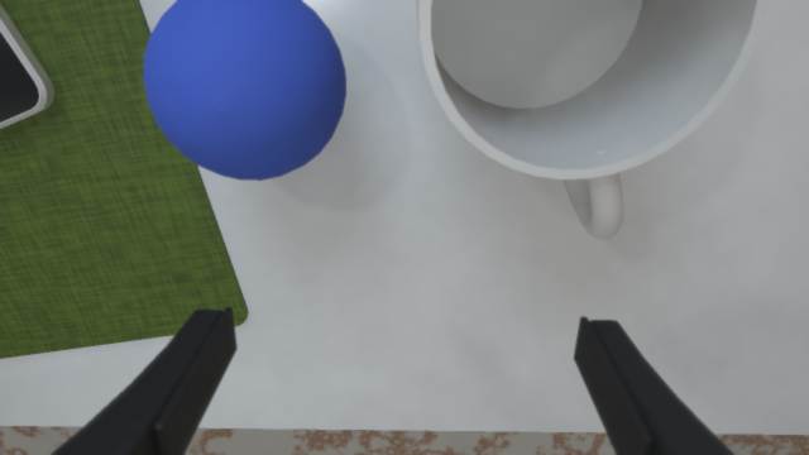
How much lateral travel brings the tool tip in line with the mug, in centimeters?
7.0 centimeters right
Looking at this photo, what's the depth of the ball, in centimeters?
15.8 centimeters
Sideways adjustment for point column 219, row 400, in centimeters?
10.3 centimeters left
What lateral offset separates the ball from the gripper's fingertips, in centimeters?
4.7 centimeters left
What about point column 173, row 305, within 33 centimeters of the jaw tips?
Yes
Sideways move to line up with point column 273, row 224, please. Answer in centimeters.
6.2 centimeters left
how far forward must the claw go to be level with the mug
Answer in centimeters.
11.7 centimeters
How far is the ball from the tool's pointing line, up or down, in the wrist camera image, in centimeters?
4.8 centimeters up
